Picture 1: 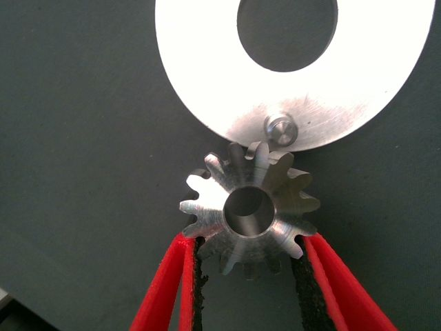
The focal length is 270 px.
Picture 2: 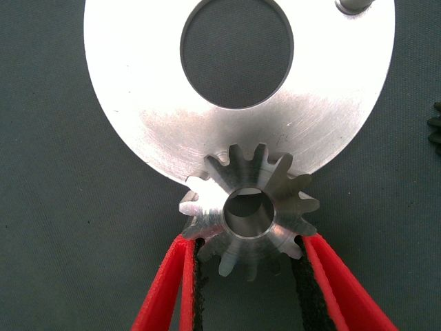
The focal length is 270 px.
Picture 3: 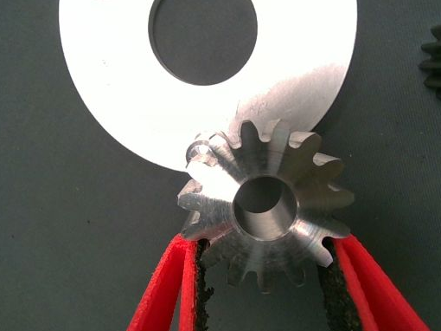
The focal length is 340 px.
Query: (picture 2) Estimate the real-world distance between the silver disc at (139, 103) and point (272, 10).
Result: 7.4 centimeters
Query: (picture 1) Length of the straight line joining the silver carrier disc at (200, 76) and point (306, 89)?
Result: 5.8 centimeters
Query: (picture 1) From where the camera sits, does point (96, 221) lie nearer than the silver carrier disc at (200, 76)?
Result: No
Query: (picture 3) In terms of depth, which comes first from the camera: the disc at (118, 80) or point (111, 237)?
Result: The disc at (118, 80)
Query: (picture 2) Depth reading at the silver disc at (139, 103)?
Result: 12.4 centimeters
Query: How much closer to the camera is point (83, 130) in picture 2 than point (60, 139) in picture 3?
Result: 4.2 centimeters
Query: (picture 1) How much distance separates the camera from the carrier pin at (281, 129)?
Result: 12.2 centimeters
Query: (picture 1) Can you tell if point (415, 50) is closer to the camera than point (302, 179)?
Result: No
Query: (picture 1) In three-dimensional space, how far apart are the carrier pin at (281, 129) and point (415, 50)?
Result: 7.9 centimeters
